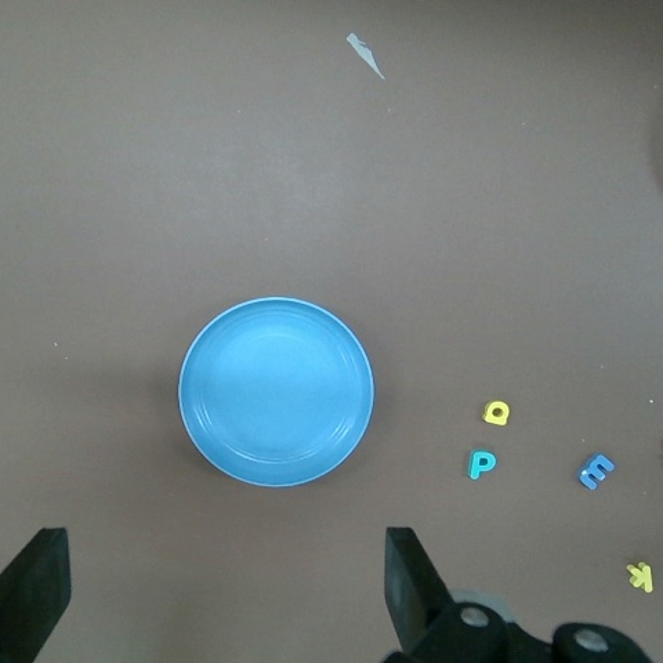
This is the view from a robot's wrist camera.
- Give me the depth of the blue plate at pixel [275, 391].
- 0.563 m
- what's the side-to-side gap from the fingers to the blue plate at pixel [275, 391]
- 0.023 m to the right
